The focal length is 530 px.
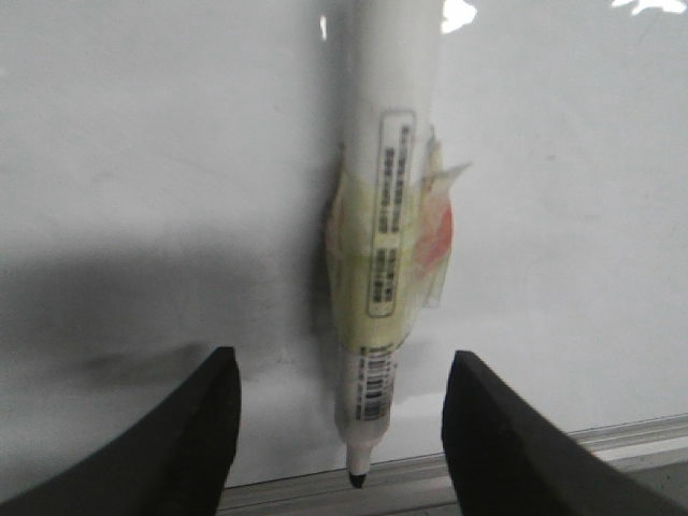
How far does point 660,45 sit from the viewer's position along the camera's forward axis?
0.121 meters

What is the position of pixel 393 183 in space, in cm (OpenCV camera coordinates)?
(0.9, -1.0, 10.0)

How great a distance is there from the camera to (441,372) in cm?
15.9

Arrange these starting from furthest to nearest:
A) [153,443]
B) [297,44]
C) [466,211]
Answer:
[466,211] > [297,44] > [153,443]

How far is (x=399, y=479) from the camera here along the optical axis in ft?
0.582

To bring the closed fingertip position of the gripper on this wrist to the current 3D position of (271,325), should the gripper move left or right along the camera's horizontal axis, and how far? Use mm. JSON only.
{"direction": "left", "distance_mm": 19}

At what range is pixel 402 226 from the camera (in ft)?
0.344

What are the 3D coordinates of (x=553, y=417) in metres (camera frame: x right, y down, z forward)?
(0.068, 0.059, 0.175)

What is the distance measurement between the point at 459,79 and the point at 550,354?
91mm

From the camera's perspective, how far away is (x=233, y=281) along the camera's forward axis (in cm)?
13.5

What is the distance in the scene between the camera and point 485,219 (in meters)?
0.136

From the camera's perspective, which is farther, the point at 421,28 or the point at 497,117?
the point at 497,117

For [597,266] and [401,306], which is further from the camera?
[597,266]

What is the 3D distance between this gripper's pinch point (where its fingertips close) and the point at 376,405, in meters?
0.016

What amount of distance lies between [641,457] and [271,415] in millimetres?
129

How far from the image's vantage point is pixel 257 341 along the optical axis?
0.145m

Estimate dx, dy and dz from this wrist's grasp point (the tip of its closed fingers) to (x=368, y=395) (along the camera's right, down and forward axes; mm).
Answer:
(6, 5, 10)

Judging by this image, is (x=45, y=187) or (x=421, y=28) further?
(x=45, y=187)

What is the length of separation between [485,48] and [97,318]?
112 mm

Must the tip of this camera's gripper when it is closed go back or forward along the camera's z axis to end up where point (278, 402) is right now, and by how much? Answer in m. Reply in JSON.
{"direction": "forward", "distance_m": 0.040}

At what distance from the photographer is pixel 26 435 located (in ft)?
0.485

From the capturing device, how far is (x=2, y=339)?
0.431 ft

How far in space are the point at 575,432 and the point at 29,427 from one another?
6.60 inches

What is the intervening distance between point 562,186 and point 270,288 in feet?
0.259

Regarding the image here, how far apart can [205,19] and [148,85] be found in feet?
0.059

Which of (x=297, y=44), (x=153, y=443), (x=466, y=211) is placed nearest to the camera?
(x=153, y=443)

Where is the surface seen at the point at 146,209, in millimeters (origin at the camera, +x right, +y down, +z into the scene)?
(-46, -6, 123)
